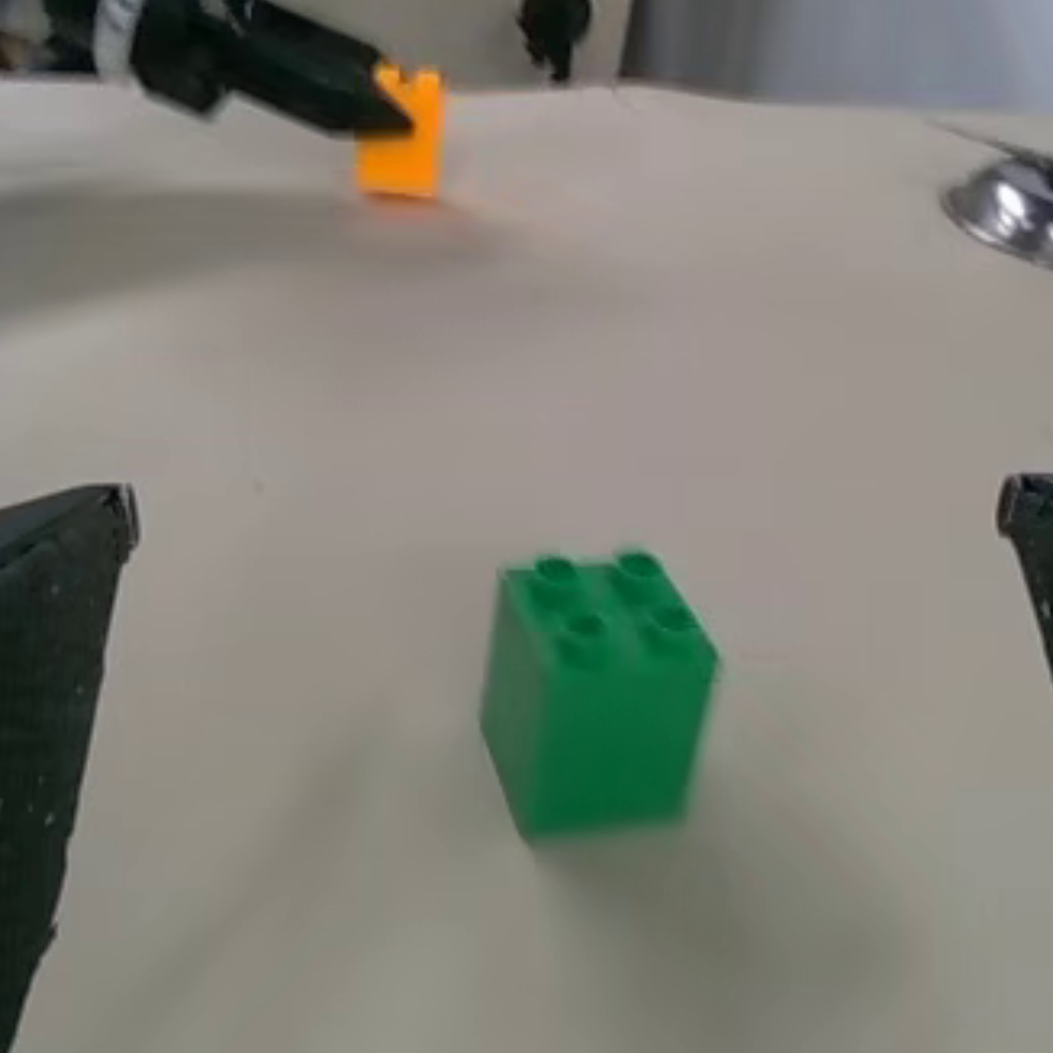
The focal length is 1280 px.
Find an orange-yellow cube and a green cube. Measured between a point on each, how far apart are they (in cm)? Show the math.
Orange-yellow cube: at (404, 130), depth ≈ 49.3 cm
Green cube: at (600, 687), depth ≈ 21.4 cm
Offset in the image plane ≈ 16.7 cm
Depth offset = 49.3 - 21.4 = 27.9 cm
Straight-line distance = sqrt(offset in the image plane^2 + depth offset^2) = sqrt(16.7^2 + 27.9^2) = 32.5 cm
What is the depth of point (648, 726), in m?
0.22
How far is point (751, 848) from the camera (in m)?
0.23
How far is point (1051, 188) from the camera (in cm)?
57.3
